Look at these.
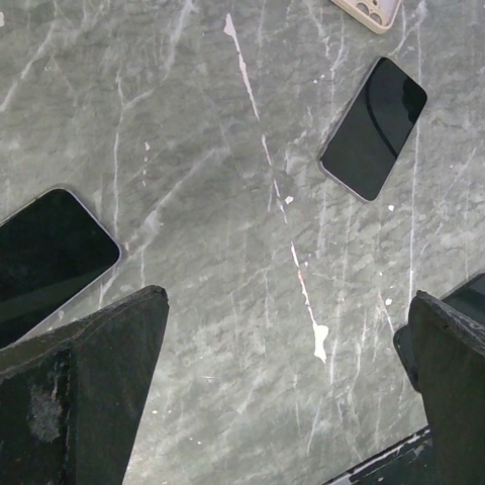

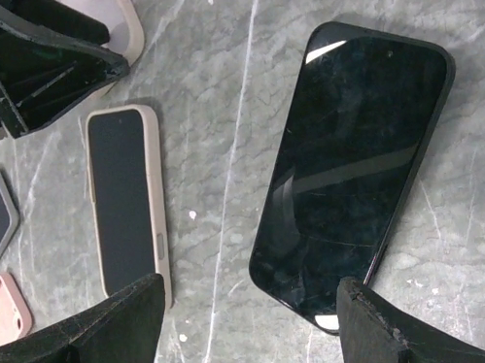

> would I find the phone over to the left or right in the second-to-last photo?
right
